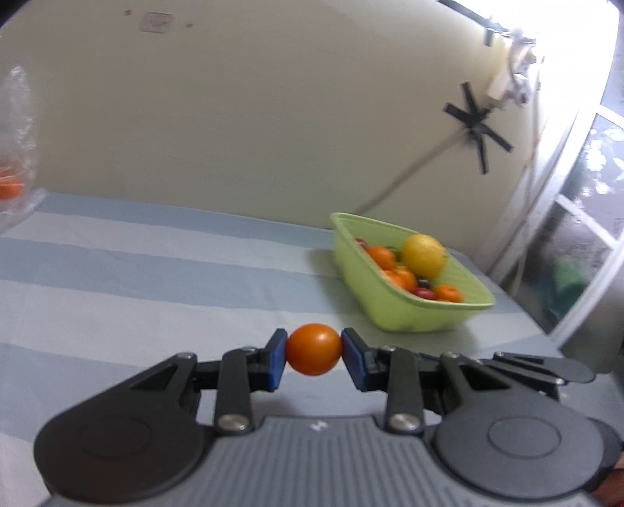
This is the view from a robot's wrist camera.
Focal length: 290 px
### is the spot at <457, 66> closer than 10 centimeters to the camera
No.

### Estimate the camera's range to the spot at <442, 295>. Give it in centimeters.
32.1

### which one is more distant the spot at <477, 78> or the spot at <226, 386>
spot at <477, 78>

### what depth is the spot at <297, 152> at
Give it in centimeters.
36.1

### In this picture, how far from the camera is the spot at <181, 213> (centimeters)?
32.1

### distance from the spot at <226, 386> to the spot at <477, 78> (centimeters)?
54.3

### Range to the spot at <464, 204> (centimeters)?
54.1

